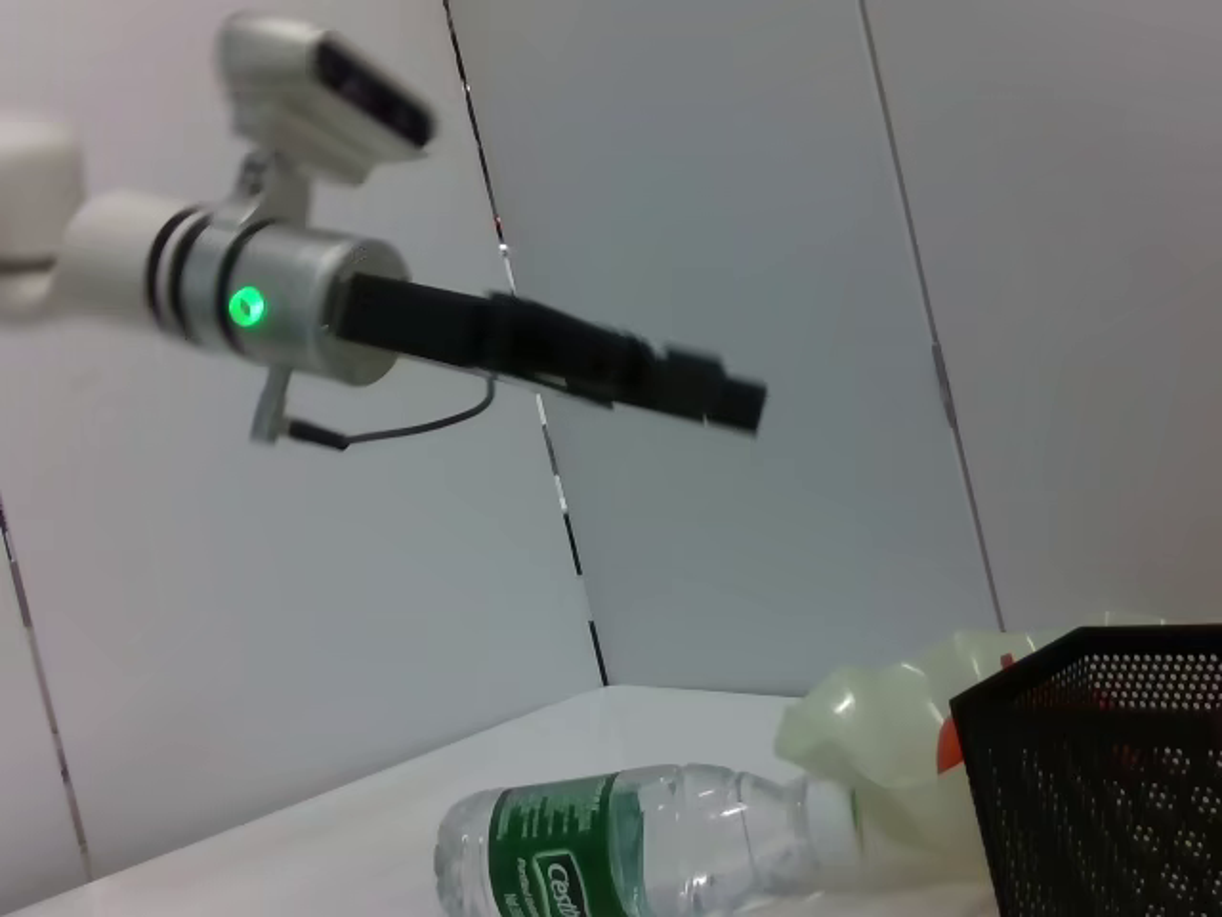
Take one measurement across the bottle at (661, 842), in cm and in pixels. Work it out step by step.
Actual span ≈ 19.2 cm
Edges: (435, 855), (875, 830)
Span in pixels = √((875 − 435)² + (855 − 830)²) = 441 px
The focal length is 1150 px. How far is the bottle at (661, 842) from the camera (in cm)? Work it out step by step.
Distance = focal length × actual span / span in pixels = 1150 × 19.2 / 441 = 50.1 cm
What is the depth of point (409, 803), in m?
0.760
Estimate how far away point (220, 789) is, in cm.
81.8
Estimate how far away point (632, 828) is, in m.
0.464
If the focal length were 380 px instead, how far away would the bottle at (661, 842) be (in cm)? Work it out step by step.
Distance = focal length × actual span / span in pixels = 380 × 19.2 / 441 = 16.5 cm
